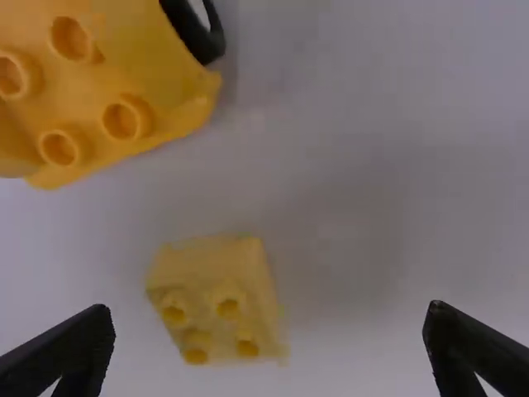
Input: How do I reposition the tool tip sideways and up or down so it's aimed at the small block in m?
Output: Left: 0.014 m; up: 0.008 m
